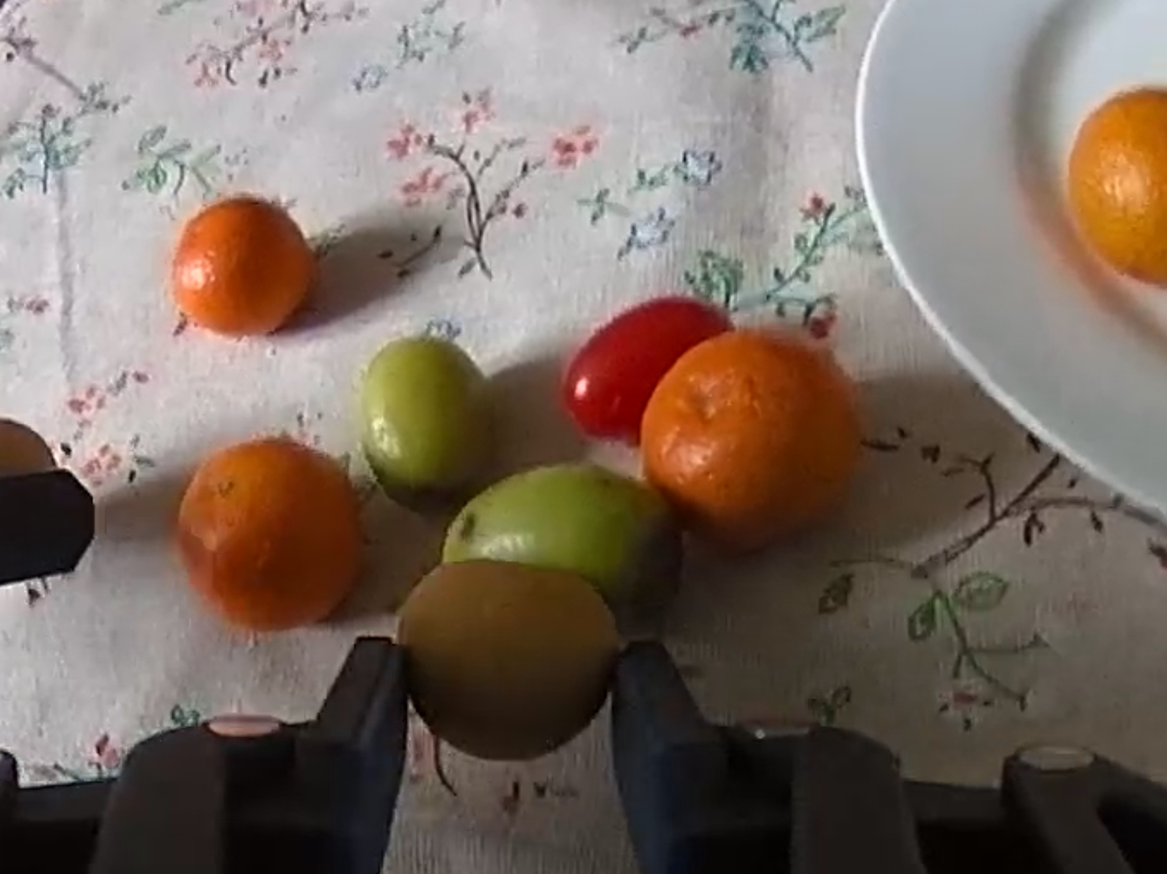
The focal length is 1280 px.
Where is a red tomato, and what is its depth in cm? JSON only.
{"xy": [619, 366], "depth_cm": 21.1}
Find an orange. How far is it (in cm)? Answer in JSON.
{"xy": [1164, 179], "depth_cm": 18.3}
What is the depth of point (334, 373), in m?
0.255
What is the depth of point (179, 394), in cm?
26.5
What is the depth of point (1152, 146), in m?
0.184
